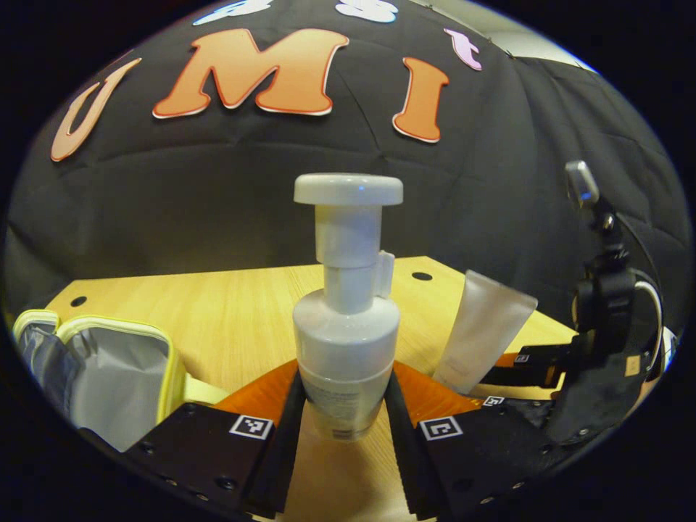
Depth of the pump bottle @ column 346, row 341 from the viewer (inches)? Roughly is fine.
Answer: 3 inches
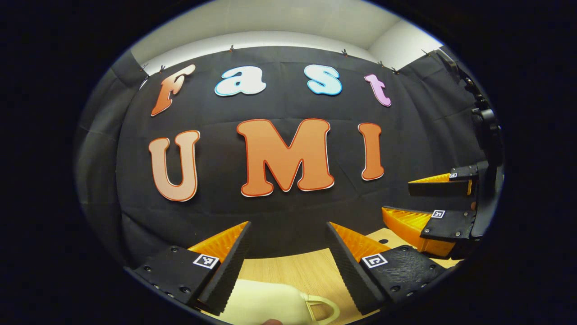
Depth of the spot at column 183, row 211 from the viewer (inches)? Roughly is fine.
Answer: 19 inches
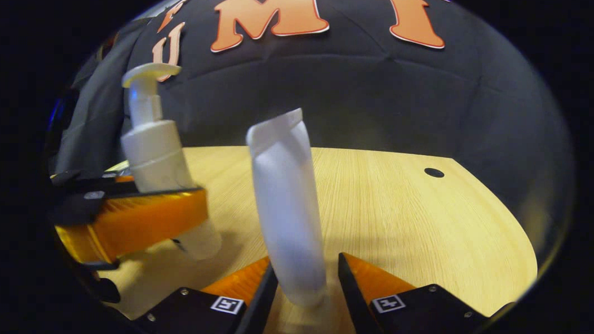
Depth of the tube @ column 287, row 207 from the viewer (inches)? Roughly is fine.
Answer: 3 inches
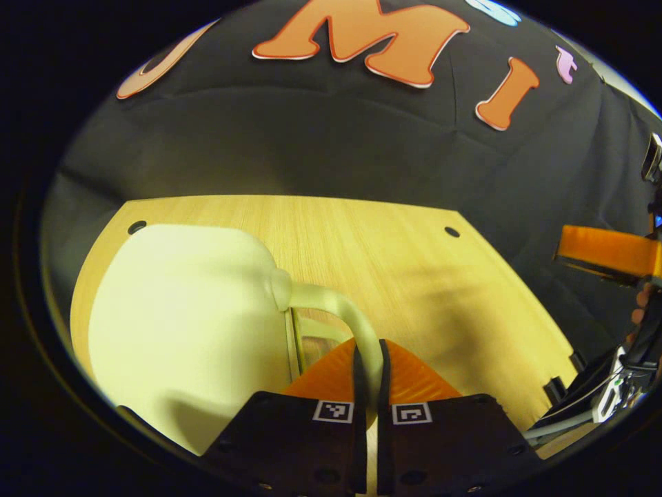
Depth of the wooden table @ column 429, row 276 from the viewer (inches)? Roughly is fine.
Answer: 18 inches
